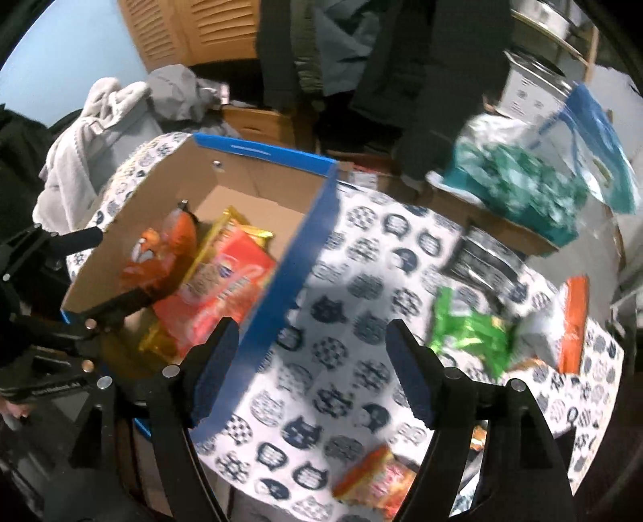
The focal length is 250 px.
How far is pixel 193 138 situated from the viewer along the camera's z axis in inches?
11.67

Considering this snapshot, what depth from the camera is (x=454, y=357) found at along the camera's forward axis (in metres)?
0.241

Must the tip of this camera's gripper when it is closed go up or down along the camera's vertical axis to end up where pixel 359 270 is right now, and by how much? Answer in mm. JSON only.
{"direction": "up", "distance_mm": 24}

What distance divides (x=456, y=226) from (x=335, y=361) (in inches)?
9.03

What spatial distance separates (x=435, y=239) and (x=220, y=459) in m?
0.374

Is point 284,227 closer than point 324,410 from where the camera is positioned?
No

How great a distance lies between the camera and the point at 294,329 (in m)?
0.274

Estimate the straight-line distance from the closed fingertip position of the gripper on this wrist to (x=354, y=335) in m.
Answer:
0.135

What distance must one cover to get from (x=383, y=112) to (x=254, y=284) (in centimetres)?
47.2

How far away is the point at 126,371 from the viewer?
20.1 centimetres

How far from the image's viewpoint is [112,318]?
107 mm

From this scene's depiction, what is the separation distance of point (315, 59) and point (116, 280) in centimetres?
54.0

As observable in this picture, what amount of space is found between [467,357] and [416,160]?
326 millimetres

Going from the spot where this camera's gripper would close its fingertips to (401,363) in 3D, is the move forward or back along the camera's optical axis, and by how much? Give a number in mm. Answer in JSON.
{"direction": "back", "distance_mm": 38}

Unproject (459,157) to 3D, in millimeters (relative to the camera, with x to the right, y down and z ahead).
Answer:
(263, -182, 356)

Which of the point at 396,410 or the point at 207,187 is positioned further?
the point at 207,187

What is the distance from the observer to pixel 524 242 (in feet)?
1.272

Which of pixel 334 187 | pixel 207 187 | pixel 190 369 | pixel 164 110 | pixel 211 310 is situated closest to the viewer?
pixel 190 369

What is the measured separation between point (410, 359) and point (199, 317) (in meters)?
0.191

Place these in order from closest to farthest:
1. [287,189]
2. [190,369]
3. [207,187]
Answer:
1. [190,369]
2. [287,189]
3. [207,187]

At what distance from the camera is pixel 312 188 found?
11.03 inches

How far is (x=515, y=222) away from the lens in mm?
361

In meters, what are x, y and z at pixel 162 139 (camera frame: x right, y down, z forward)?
(-0.345, -0.279, 0.450)

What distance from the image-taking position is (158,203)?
0.954 feet

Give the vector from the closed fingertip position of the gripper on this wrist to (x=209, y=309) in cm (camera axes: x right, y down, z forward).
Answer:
(-9.5, 1.0, 8.5)

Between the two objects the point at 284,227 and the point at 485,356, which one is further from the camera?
the point at 284,227

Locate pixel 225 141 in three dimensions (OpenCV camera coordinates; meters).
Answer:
(-0.109, -0.150, 0.275)
